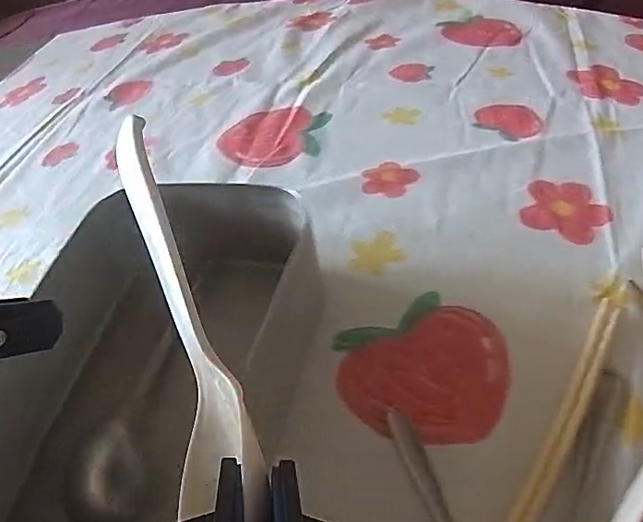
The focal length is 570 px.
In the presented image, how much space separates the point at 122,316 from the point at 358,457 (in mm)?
152

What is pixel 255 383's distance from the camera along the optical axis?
0.660 feet

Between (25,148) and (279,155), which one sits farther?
(25,148)

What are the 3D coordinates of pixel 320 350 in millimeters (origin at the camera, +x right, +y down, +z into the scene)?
(0, 42, 264)

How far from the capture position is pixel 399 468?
0.708 ft

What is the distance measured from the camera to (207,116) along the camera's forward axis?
17.49 inches

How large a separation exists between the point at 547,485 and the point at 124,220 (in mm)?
244

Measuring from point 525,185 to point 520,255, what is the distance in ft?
0.201

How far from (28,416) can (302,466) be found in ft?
0.433

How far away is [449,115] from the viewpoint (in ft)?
1.289

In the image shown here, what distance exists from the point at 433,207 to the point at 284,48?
0.913 feet

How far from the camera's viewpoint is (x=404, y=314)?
0.892 feet

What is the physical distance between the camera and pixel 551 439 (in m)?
0.214

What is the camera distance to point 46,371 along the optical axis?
0.812 feet

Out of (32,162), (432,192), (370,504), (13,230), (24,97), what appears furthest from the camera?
(24,97)

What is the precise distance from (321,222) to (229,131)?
0.137 meters

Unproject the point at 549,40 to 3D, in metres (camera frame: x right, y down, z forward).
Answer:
(0.214, -0.209, 0.473)

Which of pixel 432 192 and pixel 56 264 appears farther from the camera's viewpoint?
pixel 432 192

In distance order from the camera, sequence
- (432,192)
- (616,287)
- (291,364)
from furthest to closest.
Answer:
(432,192) > (616,287) > (291,364)

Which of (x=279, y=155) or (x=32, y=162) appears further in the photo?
(x=32, y=162)

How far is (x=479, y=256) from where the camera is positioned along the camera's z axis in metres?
0.293

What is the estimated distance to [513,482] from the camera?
0.204 m

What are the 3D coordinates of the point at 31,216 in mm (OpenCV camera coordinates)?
(-216, -39, 389)
